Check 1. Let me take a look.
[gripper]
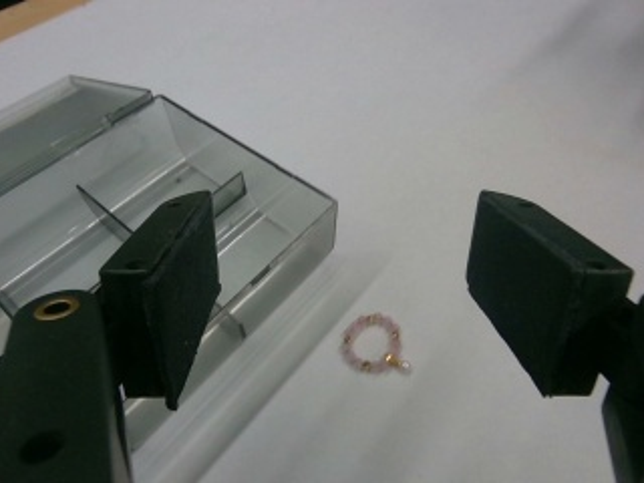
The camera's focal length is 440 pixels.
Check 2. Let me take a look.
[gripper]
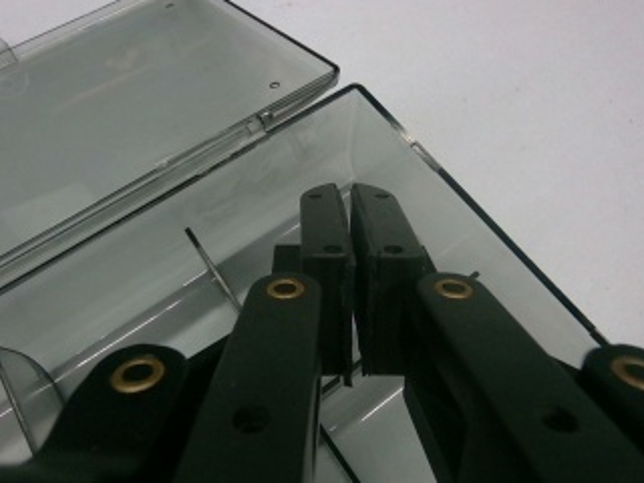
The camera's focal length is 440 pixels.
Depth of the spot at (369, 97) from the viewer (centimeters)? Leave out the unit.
12.4

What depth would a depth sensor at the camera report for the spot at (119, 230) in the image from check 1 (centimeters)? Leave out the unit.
21.6

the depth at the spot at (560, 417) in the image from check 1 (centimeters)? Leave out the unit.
17.7

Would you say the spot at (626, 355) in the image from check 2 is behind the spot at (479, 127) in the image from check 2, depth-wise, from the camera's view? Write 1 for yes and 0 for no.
0

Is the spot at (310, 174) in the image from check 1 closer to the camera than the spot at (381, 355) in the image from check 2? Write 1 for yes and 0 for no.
0

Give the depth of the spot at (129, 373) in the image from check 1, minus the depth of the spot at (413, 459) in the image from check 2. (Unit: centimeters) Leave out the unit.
-4.9

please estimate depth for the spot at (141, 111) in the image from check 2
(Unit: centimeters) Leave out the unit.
17.6

